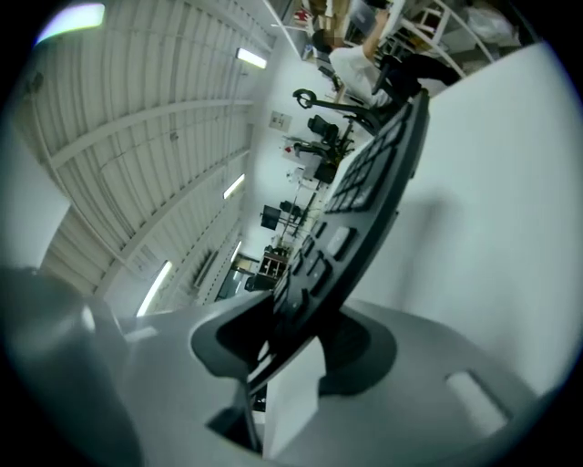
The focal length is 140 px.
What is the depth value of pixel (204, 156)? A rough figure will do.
That's 2.5 meters.

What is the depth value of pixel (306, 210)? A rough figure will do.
That's 5.1 meters.

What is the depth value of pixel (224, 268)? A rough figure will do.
That's 5.0 meters.

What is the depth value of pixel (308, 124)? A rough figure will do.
That's 3.0 meters.

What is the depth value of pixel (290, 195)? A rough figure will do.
That's 4.9 meters.

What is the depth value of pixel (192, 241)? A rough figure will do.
That's 3.2 meters.

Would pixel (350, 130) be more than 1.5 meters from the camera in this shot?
yes

